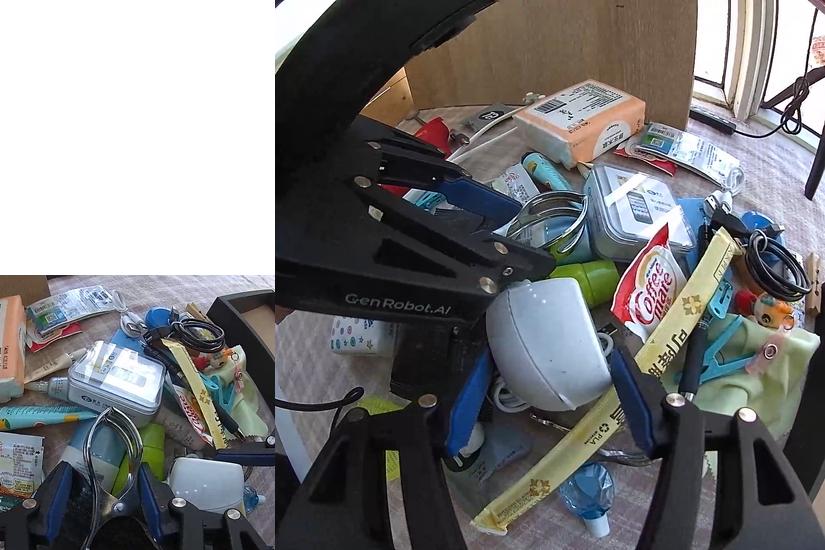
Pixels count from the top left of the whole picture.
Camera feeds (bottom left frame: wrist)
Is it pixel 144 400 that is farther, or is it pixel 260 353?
pixel 260 353

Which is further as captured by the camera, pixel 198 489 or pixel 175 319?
pixel 175 319

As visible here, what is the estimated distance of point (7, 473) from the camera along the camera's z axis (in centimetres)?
12.1

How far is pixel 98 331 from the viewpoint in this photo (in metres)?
0.20

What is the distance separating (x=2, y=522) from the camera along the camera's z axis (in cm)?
5.5

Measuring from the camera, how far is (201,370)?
18.9cm

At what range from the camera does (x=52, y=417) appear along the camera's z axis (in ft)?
0.43

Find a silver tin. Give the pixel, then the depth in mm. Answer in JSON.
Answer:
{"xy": [117, 384], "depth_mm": 134}

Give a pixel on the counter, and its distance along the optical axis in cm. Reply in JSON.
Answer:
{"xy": [185, 280], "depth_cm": 27.6}

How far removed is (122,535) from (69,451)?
0.234 feet

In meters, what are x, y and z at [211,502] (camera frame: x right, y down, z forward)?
(0.049, 0.055, 0.103)

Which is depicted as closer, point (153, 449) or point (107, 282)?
point (153, 449)

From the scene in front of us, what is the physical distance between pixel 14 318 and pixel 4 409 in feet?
0.27

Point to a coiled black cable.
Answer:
(197, 335)

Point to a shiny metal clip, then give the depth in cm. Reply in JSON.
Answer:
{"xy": [119, 507], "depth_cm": 11.1}

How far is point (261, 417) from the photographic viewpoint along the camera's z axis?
0.708 ft

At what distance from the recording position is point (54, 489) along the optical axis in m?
0.08

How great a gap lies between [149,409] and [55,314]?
15.7cm

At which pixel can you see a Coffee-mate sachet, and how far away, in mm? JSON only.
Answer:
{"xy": [13, 464], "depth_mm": 123}

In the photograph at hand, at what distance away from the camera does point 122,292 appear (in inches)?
8.94

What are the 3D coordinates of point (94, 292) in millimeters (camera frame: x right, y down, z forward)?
(-50, -160, 210)

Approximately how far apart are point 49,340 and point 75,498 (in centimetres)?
15.7

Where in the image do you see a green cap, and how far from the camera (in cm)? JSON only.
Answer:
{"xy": [149, 452], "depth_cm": 13.9}
